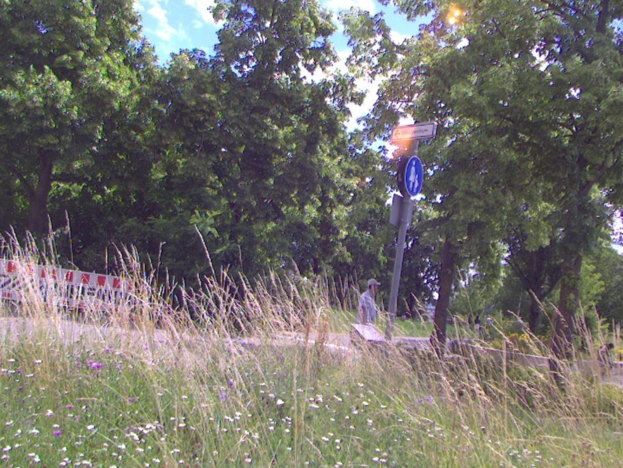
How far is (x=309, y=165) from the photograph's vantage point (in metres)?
18.5

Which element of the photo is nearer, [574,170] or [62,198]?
[574,170]

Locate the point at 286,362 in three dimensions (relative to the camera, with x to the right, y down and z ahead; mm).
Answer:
(-219, 1072, 5342)

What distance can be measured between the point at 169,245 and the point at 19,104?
4.88 m

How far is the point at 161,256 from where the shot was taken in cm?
1926

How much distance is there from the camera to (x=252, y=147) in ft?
59.6

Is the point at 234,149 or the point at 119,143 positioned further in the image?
the point at 234,149

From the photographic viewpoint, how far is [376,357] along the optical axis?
5.25m

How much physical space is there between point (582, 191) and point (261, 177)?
939 centimetres

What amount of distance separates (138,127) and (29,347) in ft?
45.2

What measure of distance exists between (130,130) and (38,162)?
2.86 m

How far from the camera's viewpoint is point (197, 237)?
16455 mm

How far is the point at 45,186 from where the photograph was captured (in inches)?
733

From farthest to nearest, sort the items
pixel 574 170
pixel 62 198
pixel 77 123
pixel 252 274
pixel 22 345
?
pixel 62 198 > pixel 252 274 > pixel 77 123 > pixel 574 170 > pixel 22 345

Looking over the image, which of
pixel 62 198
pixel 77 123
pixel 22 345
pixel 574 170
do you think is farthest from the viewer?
pixel 62 198

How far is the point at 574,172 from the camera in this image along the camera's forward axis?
1161 centimetres

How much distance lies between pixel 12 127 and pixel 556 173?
42.3 feet

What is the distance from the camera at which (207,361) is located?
5642mm

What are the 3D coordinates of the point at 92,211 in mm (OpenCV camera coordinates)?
(-6961, -670, 19921)

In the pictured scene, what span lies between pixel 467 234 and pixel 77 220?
12.9 m

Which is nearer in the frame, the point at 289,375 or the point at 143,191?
the point at 289,375

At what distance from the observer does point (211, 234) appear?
17.8 metres

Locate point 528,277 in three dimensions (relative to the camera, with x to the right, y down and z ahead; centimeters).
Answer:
(994, 192, 2855)
